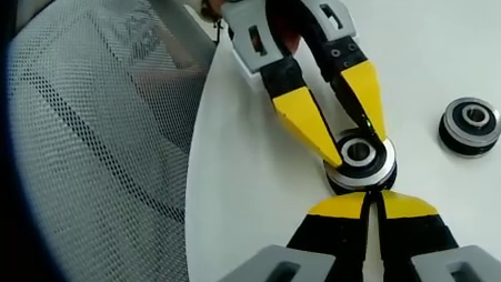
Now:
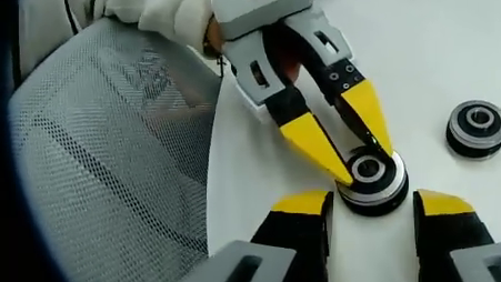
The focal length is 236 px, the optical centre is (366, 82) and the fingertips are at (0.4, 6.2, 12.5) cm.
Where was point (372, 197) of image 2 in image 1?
[359, 182]
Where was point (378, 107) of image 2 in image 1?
[377, 90]
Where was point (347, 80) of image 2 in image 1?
[348, 58]
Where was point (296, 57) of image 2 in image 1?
[297, 28]
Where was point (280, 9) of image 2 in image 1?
out of view
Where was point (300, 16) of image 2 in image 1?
out of view
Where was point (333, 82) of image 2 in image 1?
[334, 59]
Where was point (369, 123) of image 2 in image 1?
[366, 106]
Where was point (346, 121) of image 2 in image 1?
[340, 101]
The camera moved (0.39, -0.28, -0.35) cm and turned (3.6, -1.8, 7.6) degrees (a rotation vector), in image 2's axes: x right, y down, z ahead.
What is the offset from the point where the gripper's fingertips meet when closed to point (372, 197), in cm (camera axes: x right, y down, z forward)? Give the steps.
In image 1: (359, 182)
Lens distortion: too large to triangulate
Depth: about 11.6 cm
Right of the camera: about 0.3 cm
Down from the camera: about 6.2 cm
From the fingertips = (right, down, depth) - fingertips = (0.3, 6.2, 11.6) - (0.4, 6.2, 12.5) = (-0.1, 0.0, -0.9) cm
Would closing now pinch that exact spot? yes
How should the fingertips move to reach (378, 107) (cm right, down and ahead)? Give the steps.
In image 1: (377, 90)
Lens distortion: small
Without the rotation = (377, 90) rotated by (-3.6, 1.8, -7.6) degrees = (386, 103)
Disparity in x = 386 - 378 = 8 px, too small to triangulate
Depth: about 14.2 cm
Right of the camera = (x - centre x) * depth / focal length = (378 - 366) * 14.2 / 236 = 0.7 cm
Down from the camera = (y - centre y) * depth / focal length = (107 - 82) * 14.2 / 236 = 1.5 cm
From the fingertips = (right, down, depth) - fingertips = (0.7, 1.5, 14.2) - (0.4, 6.2, 12.5) = (0.3, -4.7, 1.7) cm
Would closing now pinch that exact spot? no
